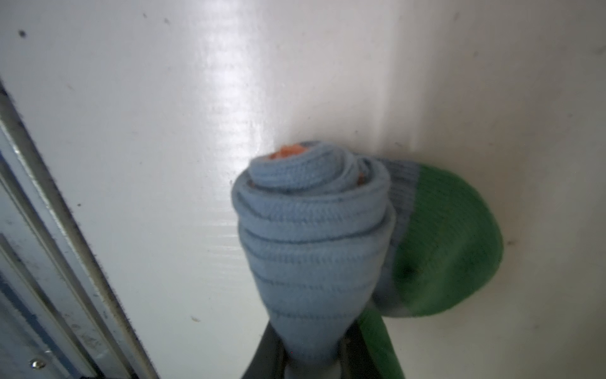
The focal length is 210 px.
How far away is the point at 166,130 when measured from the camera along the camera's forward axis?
8.9 centimetres

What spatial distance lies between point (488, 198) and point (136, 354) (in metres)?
0.247

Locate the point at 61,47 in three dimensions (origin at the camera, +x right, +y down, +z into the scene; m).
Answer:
(-0.093, -0.048, 0.079)

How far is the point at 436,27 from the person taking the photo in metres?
0.070

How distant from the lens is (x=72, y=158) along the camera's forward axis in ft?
0.321

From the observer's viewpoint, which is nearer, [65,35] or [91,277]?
[65,35]

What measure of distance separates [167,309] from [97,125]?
0.110m

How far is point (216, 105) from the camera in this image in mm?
84

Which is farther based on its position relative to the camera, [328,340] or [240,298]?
[240,298]

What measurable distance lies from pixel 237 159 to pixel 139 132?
0.042 metres

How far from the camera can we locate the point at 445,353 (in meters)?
0.134

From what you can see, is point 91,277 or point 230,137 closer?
point 230,137

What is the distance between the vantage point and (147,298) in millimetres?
134

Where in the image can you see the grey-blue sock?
[311, 230]

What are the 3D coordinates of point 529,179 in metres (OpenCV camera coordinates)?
(0.091, -0.002, 0.088)

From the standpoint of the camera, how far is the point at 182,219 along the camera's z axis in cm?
10.7

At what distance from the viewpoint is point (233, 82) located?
0.080m

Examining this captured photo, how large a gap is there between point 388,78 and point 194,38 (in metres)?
0.070
